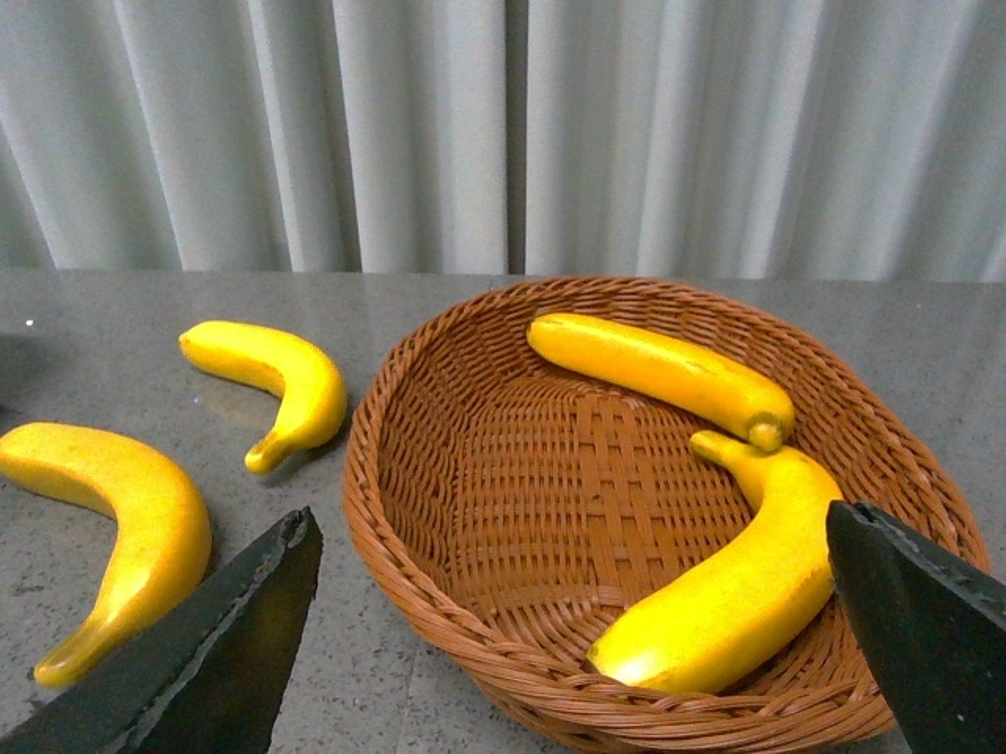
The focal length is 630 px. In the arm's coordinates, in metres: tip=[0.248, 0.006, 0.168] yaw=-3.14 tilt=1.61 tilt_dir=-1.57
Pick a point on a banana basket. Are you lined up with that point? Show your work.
Banana basket: pixel (473, 550)
Where the gripper would land, going straight down: below the image
Offset right in the image ≈ -0.025 m
Offset up in the image ≈ 0.145 m
Image right, in the arm's axes = (cos(yaw), sin(yaw)) = (cos(-3.14), sin(-3.14)) = (-1.000, -0.002)
Image up, in the arm's axes = (-sin(yaw), cos(yaw)) = (0.002, -1.000)
Move = offset right × image right + offset up × image up = -0.025 × (-1.000, -0.002) + 0.145 × (0.002, -1.000) = (0.025, -0.145) m
New position = tip + move = (0.248, 0.006) + (0.025, -0.145) = (0.273, -0.139) m
Distance to move = √(0.025² + (-0.145)²) = 0.147 m
Lined up (within 0.02 m)? 0.147 ≥ 0.02, so no
